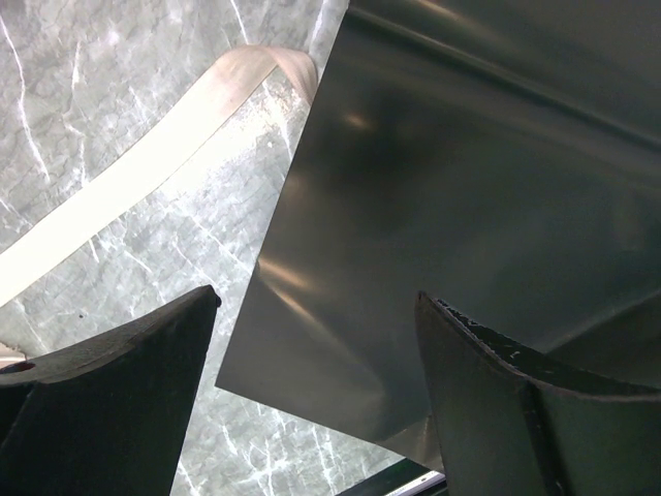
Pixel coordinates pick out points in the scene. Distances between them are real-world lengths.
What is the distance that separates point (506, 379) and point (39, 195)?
278 millimetres

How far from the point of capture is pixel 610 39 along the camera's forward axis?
0.22 metres

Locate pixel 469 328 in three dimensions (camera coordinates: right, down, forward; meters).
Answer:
(0.037, 0.020, 0.106)

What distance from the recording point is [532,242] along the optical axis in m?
0.25

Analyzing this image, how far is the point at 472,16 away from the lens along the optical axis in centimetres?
21.5

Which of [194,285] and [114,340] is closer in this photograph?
[114,340]

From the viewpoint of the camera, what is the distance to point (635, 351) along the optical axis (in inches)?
10.86

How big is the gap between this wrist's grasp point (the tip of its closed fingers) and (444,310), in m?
0.05

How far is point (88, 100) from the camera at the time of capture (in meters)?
0.23

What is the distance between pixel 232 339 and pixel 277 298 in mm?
44

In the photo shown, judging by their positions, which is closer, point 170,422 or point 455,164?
point 170,422

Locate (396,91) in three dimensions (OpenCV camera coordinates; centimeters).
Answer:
(3.8, -8.9, 22.6)

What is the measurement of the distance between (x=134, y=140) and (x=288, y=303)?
136mm

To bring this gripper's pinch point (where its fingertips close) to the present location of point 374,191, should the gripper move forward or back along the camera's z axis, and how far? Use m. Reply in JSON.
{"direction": "forward", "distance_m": 0.095}

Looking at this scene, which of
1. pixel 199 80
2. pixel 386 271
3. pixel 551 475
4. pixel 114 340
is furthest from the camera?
pixel 386 271

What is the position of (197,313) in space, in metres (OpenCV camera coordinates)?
(-0.043, 0.021, 0.132)

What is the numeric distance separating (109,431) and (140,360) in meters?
0.02

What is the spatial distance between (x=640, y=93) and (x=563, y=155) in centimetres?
5.1

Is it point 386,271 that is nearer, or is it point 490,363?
point 490,363

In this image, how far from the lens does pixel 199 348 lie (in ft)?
0.44

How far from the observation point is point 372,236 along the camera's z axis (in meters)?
0.25

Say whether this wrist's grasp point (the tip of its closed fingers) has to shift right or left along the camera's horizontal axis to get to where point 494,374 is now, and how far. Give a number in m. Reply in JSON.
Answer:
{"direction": "right", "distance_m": 0.038}

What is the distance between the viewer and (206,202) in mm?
247

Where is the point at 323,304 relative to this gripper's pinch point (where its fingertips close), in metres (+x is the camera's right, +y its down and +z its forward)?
(0.002, 0.018, 0.118)

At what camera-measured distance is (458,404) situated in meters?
0.10

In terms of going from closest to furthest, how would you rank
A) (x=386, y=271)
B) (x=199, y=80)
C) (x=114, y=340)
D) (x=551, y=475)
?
1. (x=551, y=475)
2. (x=114, y=340)
3. (x=199, y=80)
4. (x=386, y=271)

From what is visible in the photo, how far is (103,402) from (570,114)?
261mm
